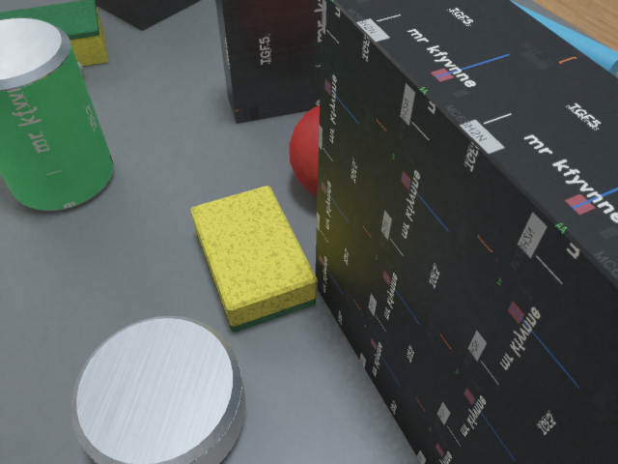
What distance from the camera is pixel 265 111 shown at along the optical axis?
462mm

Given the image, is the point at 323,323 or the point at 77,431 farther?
the point at 323,323

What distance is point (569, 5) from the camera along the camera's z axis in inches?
83.09

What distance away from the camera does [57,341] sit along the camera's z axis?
0.34 meters

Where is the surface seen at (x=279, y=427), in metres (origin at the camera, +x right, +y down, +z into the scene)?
(-0.016, 0.106, 0.305)

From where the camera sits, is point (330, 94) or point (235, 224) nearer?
point (330, 94)

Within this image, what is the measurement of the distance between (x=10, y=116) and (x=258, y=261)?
17.0cm

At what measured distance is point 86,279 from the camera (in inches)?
14.38

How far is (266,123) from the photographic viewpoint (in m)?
0.47

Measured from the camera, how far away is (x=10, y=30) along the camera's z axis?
0.35 m

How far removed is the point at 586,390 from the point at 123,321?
272mm

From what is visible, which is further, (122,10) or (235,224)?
(122,10)

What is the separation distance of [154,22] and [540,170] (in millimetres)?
497

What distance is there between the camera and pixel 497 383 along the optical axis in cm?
19.2

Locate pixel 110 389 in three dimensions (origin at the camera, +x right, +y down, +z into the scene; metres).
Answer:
(-0.099, 0.078, 0.281)

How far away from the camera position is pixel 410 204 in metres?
0.20

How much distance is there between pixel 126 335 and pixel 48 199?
0.14 m
